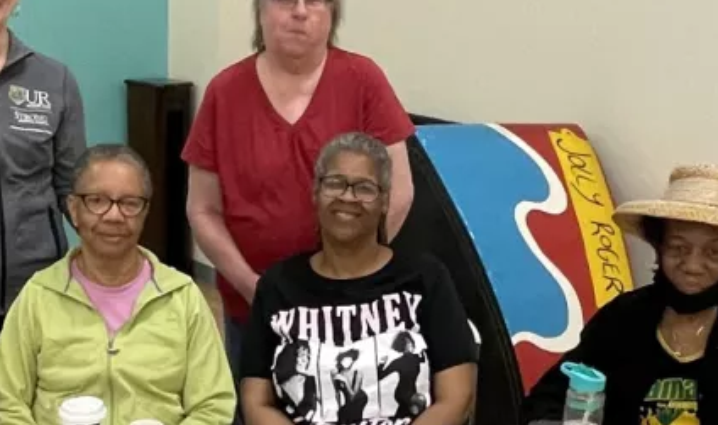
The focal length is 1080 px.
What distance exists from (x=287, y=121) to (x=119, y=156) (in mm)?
484

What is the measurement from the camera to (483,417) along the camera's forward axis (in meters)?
3.09

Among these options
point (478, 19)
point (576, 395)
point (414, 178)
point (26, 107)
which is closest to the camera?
point (576, 395)

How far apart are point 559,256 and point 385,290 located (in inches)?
54.6

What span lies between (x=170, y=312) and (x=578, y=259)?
1701 millimetres

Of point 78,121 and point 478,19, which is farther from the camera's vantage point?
point 478,19

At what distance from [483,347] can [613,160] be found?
3.25 feet

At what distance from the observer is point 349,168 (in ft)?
6.89

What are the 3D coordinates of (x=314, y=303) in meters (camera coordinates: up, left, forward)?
(-0.18, 0.09, 2.09)

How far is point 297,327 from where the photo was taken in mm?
2082

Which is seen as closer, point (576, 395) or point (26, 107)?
point (576, 395)

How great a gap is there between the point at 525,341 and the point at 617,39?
114 cm

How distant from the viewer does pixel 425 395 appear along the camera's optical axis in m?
2.10

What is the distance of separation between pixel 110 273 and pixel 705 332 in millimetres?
1111

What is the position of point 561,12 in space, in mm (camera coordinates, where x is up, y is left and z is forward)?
(707, -713, 3878)

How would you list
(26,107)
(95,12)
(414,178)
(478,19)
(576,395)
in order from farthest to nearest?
1. (95,12)
2. (478,19)
3. (414,178)
4. (26,107)
5. (576,395)

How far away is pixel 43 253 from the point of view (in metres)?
2.32

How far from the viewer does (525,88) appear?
4.04m

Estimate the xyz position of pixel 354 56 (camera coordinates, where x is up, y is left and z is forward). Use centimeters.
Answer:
(36, 1, 251)

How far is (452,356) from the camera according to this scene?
6.95ft

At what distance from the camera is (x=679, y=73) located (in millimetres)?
3523

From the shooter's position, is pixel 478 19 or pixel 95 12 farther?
pixel 95 12

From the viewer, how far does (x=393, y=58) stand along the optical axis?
4632 mm
